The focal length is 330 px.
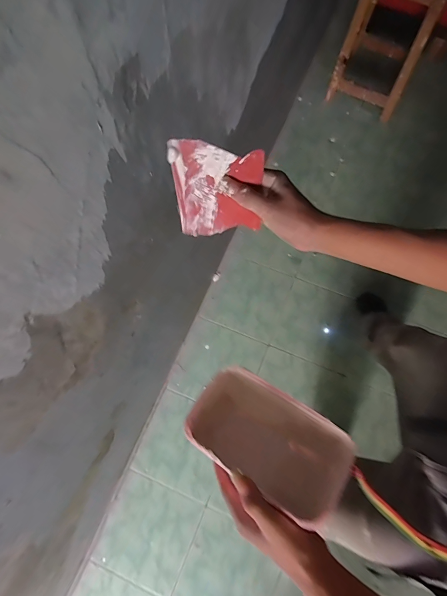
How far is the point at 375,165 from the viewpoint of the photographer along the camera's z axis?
4.828 ft

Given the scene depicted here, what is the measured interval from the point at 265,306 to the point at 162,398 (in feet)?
1.73

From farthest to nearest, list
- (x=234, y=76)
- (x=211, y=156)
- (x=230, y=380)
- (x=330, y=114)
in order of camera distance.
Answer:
1. (x=330, y=114)
2. (x=234, y=76)
3. (x=230, y=380)
4. (x=211, y=156)

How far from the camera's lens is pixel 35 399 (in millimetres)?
478

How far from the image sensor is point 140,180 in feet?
1.76

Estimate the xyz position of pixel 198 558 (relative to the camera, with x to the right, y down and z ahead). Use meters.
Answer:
(-0.081, 0.870, 1.075)

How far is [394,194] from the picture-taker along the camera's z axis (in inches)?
57.22

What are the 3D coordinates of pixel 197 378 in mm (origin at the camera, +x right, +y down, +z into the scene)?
(-98, 305, 1224)

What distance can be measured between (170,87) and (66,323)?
392 mm

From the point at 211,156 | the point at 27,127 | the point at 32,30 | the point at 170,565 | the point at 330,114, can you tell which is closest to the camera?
the point at 32,30

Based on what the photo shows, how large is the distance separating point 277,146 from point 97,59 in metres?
1.23

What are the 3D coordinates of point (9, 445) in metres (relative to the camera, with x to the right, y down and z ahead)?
(-0.303, 0.210, 0.466)

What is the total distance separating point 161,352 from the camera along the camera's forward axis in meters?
1.03

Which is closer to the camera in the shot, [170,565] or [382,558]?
[382,558]

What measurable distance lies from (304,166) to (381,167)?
352 millimetres

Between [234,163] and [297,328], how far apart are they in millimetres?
964

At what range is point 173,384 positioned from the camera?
122.5 centimetres

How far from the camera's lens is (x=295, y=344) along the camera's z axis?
1251 mm

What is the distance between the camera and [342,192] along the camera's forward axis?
1.45m

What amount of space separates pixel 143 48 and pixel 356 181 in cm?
127.3

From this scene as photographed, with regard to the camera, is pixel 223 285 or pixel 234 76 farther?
pixel 223 285

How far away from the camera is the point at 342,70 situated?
55.67 inches

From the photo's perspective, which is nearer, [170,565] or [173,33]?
[173,33]
